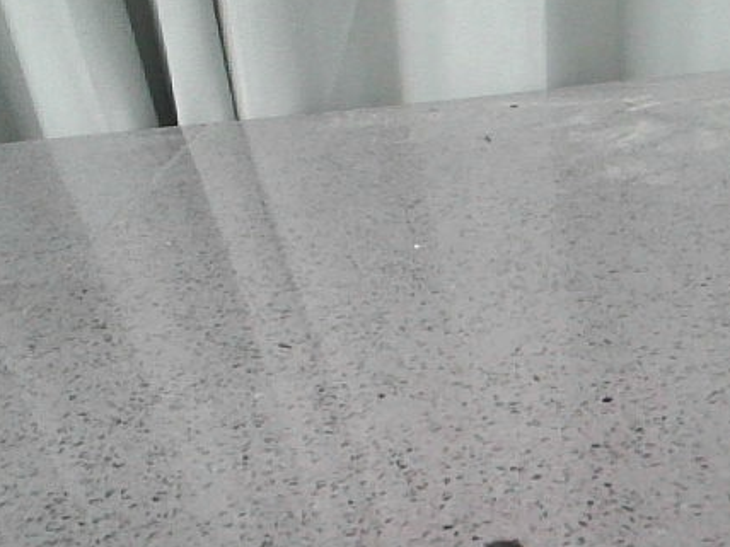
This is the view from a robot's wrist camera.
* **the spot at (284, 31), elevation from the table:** 5.5 centimeters
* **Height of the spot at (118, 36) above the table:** 6.3 centimeters
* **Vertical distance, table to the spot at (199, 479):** 0.0 centimeters
